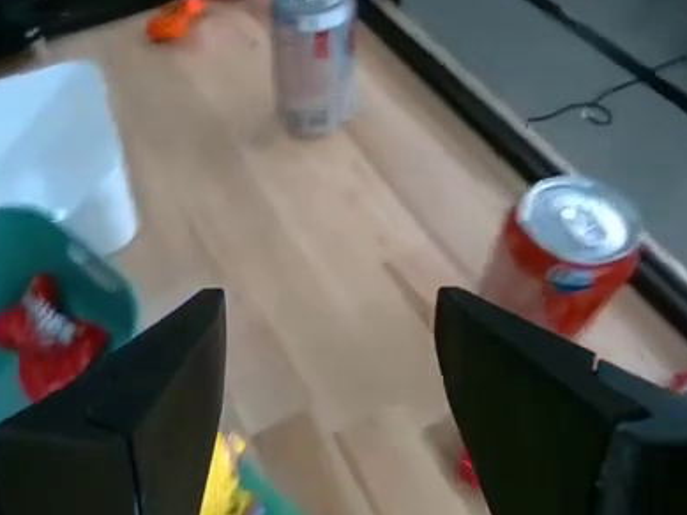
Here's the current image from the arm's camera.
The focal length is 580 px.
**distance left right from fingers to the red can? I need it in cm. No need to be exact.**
12 to the right

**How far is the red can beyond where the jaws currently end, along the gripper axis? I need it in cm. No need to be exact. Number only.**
15

